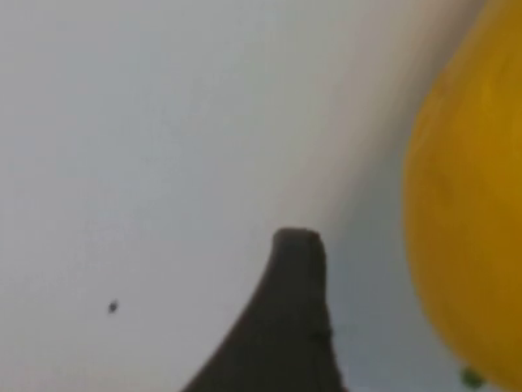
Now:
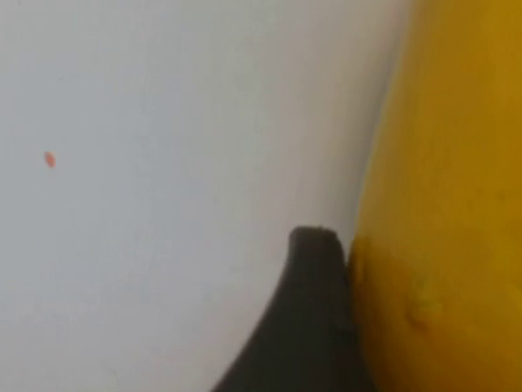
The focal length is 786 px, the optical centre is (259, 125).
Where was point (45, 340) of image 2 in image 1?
[129, 107]
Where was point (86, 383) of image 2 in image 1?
[155, 143]
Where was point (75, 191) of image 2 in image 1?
[184, 1]
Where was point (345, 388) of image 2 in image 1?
on the gripper
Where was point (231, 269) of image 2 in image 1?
[291, 78]
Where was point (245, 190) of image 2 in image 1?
[318, 23]
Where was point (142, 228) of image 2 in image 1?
[230, 37]
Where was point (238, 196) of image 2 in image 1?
[311, 26]
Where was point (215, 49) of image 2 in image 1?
out of view
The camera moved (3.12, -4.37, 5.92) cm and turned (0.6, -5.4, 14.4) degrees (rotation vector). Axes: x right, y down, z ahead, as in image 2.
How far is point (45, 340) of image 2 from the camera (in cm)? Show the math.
Same point in image 1: (129, 107)
Lens distortion: small
With the camera's turn undone = (129, 107) rotated by (-0.6, 5.4, -14.4) degrees = (204, 139)
Shift in y = 139 − 340 = -201 px
Pixels from centre = 139 − 125 = 14 px
Depth = (focal length × move down − pixels from centre × move ahead) ÷ shift = (786 × (-4.37) − 14 × 5.92) ÷ (-201) = (-3434.82 − 82.88) ÷ (-201) = -3517.7 ÷ (-201) = 17.5 cm
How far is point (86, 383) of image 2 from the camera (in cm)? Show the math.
Same point in image 1: (155, 143)
Lens distortion: small
With the camera's turn undone = (155, 143) rotated by (-0.6, 5.4, -14.4) degrees = (238, 167)
Shift in y = 167 − 383 = -216 px
Pixels from centre = 167 − 125 = 42 px
Depth = (focal length × move down − pixels from centre × move ahead) ÷ shift = (786 × (-4.37) − 42 × 5.92) ÷ (-216) = (-3434.82 − 248.64) ÷ (-216) = -3683.46 ÷ (-216) = 17.1 cm
